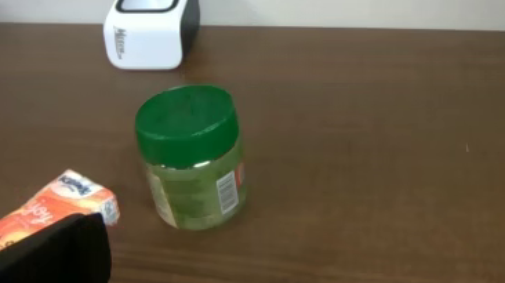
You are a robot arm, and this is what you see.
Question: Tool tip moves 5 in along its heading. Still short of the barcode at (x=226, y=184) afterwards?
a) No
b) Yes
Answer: b

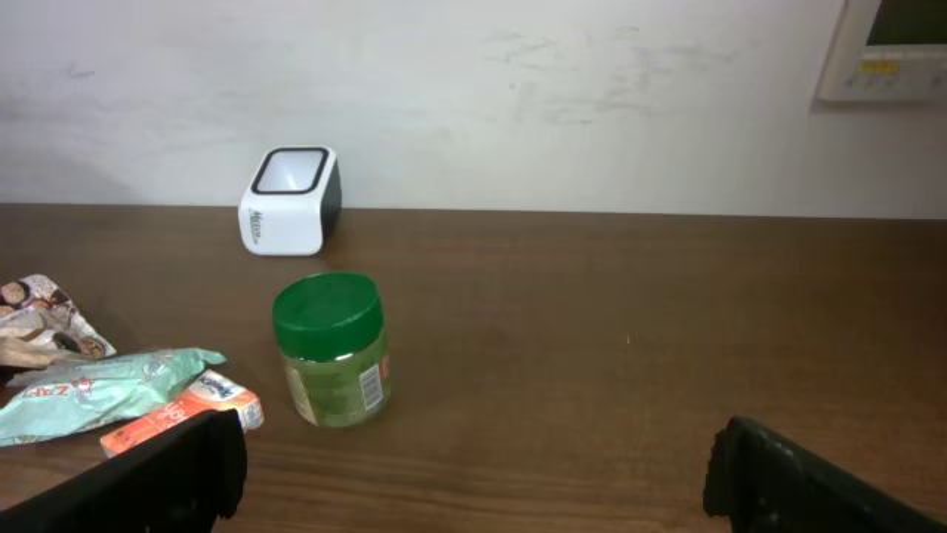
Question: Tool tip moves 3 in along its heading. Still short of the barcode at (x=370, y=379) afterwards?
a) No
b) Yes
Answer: b

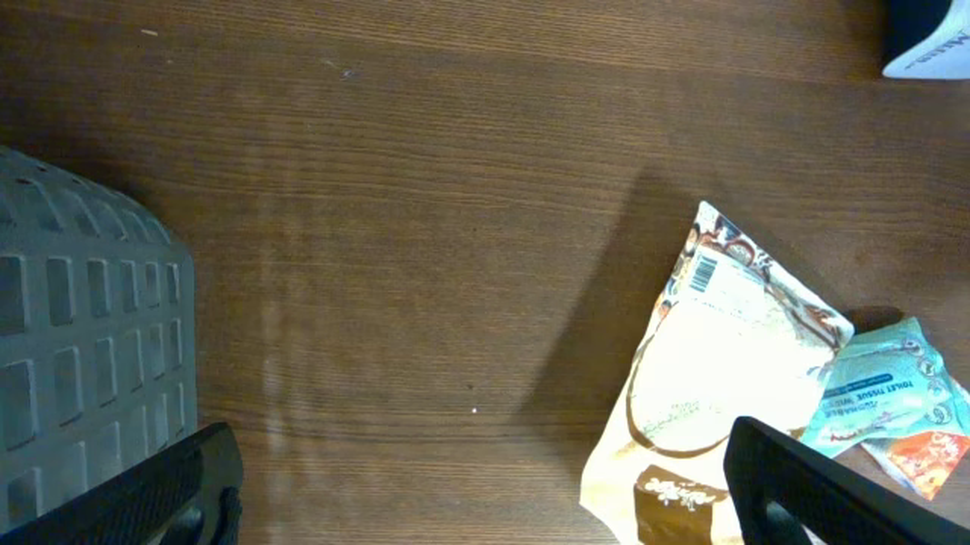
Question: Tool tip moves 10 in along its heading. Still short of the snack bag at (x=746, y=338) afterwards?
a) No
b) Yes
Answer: a

